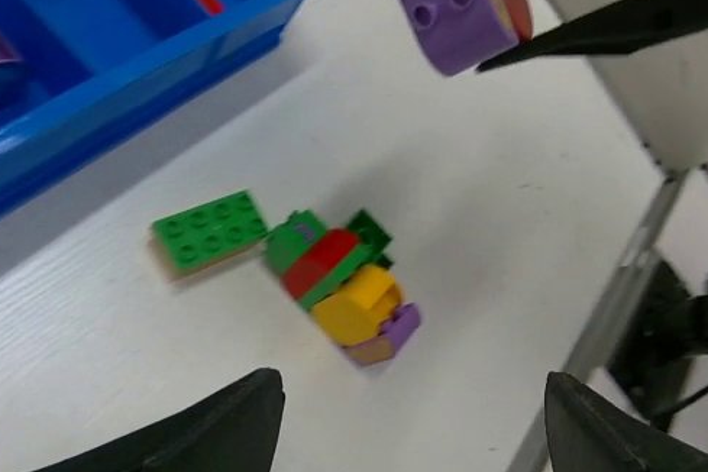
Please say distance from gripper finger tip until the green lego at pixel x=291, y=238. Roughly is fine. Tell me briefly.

Distance is 23cm.

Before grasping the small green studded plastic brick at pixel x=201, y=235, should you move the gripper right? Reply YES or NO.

NO.

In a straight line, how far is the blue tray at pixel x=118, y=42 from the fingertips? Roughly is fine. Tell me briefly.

34cm.

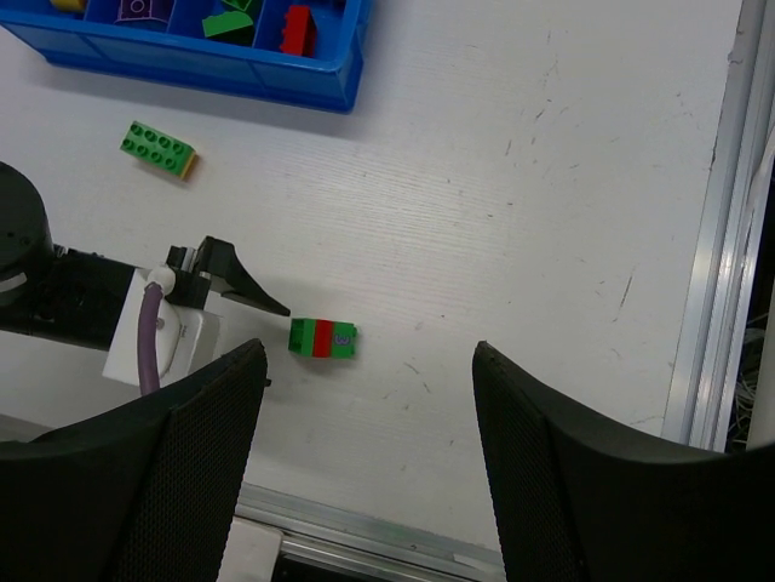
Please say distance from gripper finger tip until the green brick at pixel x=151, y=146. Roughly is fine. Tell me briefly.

Distance is 41cm.

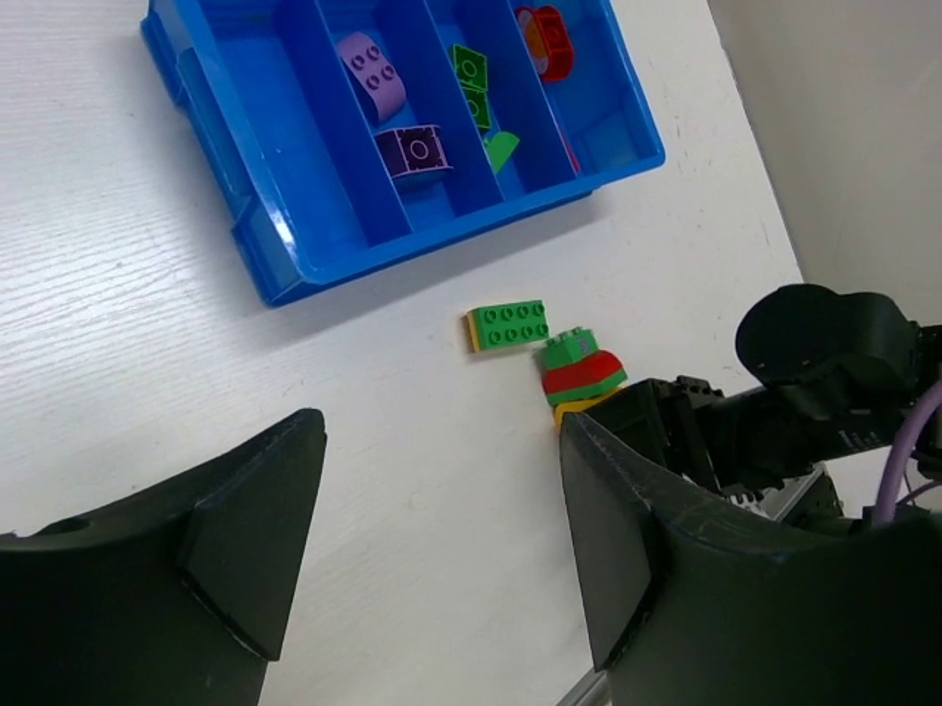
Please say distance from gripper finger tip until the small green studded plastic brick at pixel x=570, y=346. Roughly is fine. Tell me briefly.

Distance is 31cm.

